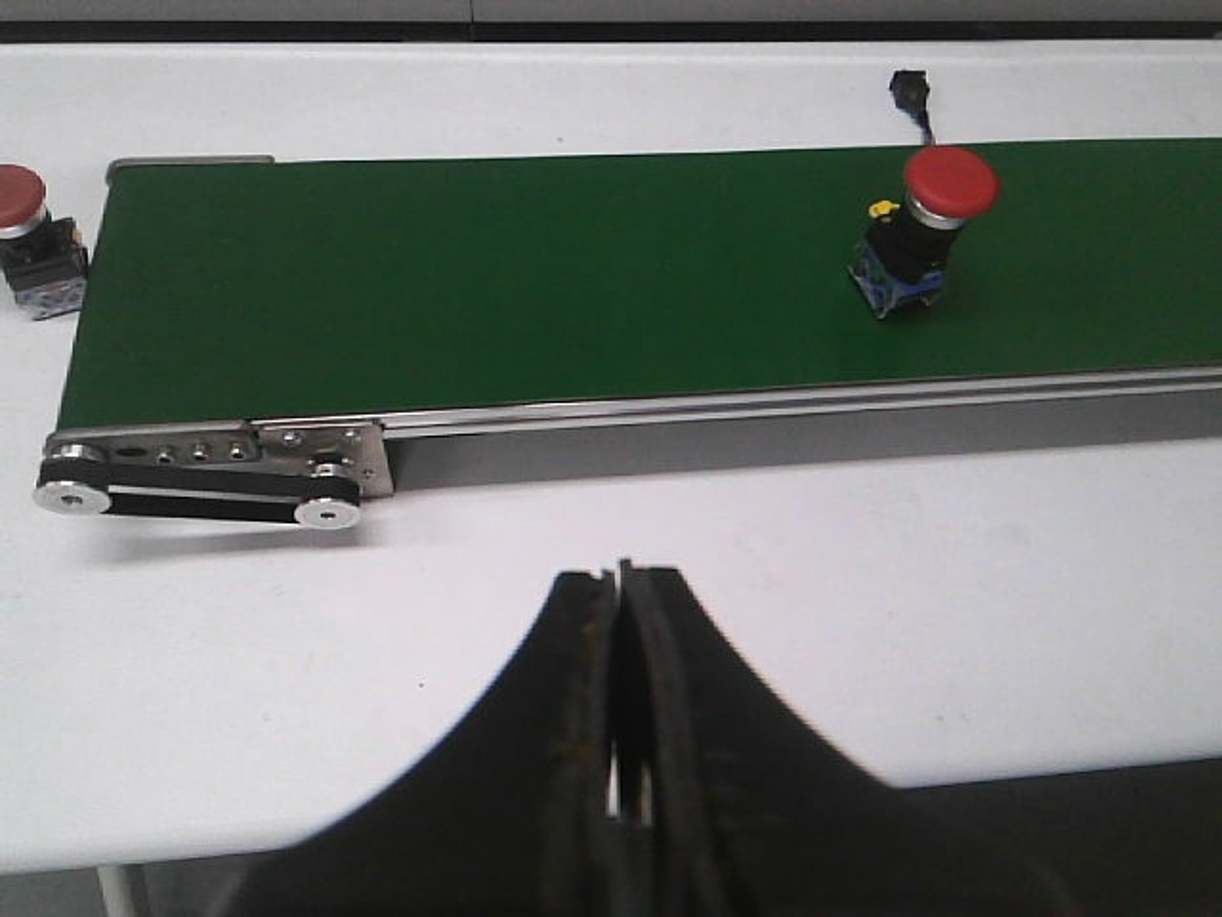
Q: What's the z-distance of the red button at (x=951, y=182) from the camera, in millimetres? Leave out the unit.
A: 386
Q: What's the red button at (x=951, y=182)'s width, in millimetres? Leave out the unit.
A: 38
